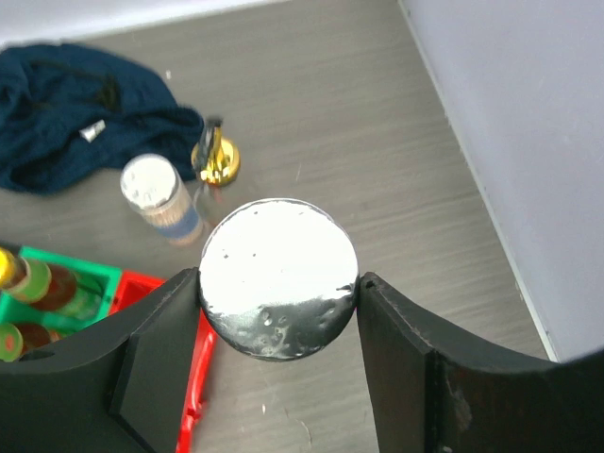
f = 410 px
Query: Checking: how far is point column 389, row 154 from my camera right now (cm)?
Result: Approx. 59.5 centimetres
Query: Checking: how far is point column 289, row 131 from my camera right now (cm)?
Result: Approx. 60.1 centimetres
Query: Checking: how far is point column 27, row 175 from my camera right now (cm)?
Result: Approx. 52.6 centimetres
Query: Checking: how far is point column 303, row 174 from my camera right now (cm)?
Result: Approx. 58.0 centimetres
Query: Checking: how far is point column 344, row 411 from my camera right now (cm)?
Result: Approx. 48.2 centimetres
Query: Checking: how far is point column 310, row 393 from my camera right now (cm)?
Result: Approx. 48.7 centimetres
